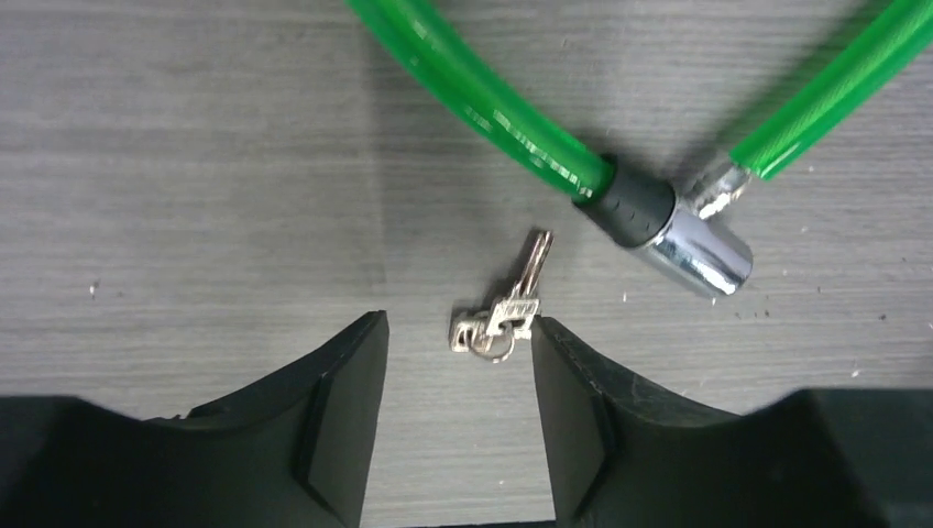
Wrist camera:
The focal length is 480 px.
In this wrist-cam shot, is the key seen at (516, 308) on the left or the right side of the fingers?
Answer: Right.
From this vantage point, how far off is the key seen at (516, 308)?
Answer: 164 mm.
